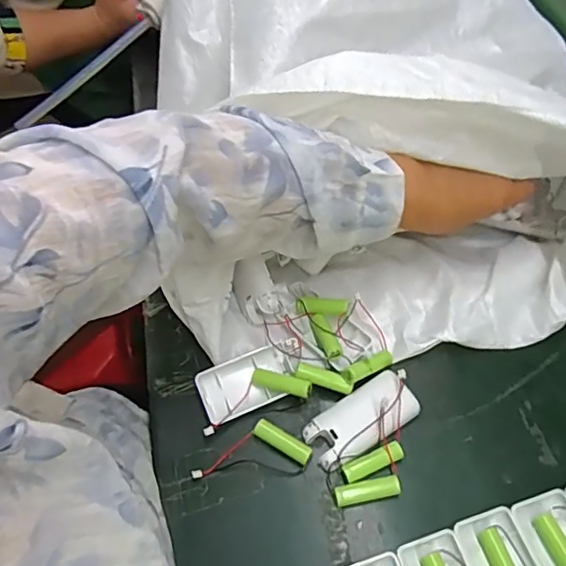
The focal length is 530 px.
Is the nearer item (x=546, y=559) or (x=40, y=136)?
(x=40, y=136)

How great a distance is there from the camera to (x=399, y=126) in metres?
0.438

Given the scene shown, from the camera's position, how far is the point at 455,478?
1.337 feet

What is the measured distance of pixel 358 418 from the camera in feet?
1.393

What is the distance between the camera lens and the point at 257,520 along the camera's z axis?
40.3cm

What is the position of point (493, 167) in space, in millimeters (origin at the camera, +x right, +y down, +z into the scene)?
(179, -98, 449)

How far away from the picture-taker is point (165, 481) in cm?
41.7

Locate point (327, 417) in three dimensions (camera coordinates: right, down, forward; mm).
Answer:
(36, 110, 432)

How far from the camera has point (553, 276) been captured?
0.463 meters

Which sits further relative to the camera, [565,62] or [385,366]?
[565,62]

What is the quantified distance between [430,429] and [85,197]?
0.324 m

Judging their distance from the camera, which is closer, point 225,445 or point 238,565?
point 238,565

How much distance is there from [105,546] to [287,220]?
23.7 centimetres

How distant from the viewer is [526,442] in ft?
1.405

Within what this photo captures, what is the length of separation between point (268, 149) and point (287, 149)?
0.015 m

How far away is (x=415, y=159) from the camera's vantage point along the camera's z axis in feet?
1.457

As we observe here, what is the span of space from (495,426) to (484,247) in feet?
0.595

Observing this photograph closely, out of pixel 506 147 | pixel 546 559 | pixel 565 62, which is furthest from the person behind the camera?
pixel 565 62

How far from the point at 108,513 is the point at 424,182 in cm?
34.0

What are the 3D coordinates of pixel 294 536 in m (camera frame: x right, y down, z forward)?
(0.009, 0.190, 0.395)

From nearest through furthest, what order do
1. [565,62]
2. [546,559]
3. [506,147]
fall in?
[546,559]
[506,147]
[565,62]

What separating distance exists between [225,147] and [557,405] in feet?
1.126

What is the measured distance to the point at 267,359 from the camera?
460 millimetres
